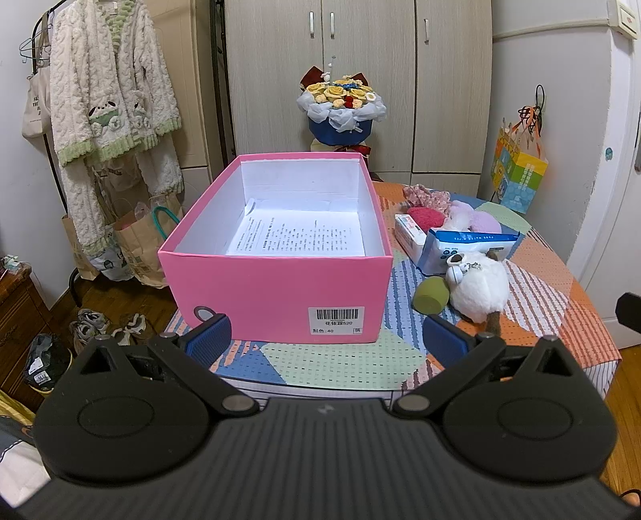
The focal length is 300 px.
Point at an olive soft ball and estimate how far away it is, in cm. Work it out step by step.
Location: (430, 296)
Edge pixels: (425, 315), (438, 276)
Size in pixels = sqrt((438 - 425)^2 + (315 - 276)^2) = 41 px
Real size ≈ 4.5 cm
Depth = focal length * real size / size in pixels = 300 * 4.5 / 41 = 32.9 cm
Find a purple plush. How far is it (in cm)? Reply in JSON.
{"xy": [482, 221], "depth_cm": 43.1}
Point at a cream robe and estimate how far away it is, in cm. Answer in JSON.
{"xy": [108, 92], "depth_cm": 67.5}
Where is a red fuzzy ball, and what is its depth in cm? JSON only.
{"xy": [426, 217], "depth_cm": 43.3}
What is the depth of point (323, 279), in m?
0.240
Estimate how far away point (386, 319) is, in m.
0.316
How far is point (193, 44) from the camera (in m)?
0.917
